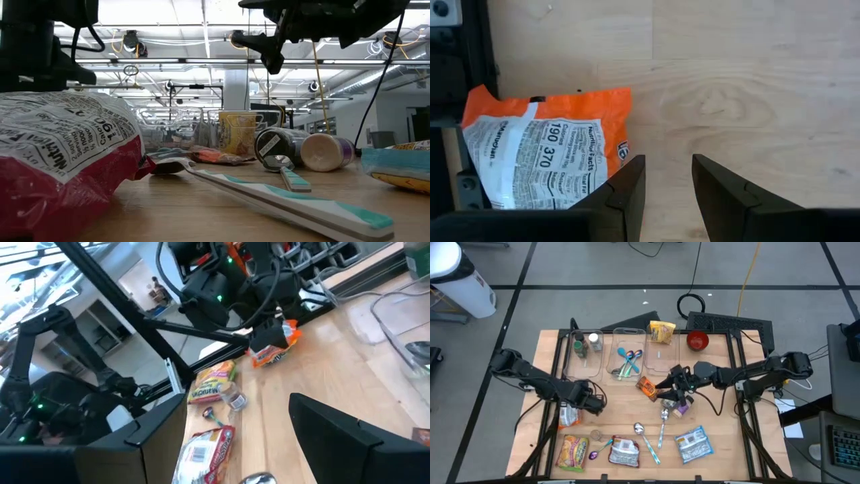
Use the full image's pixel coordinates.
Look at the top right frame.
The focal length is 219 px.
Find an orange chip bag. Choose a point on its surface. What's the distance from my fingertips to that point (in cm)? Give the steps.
Where the fingertips would meet: at (667, 161), depth ≈ 11.0 cm
Orange chip bag: at (550, 158), depth ≈ 12.5 cm
Forward = object depth - fingertip depth = 12.5 - 11.0 = 1.5 cm
Right of the fingertips ≈ -6.5 cm
Down from the fingertips ≈ 0.1 cm
Total distance = √(forward² + right² + down²) = √(1.5² + (-6.5)² + 0.1²) = 6.7 cm
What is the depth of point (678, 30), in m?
0.149
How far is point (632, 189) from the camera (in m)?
0.070
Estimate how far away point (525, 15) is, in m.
0.162
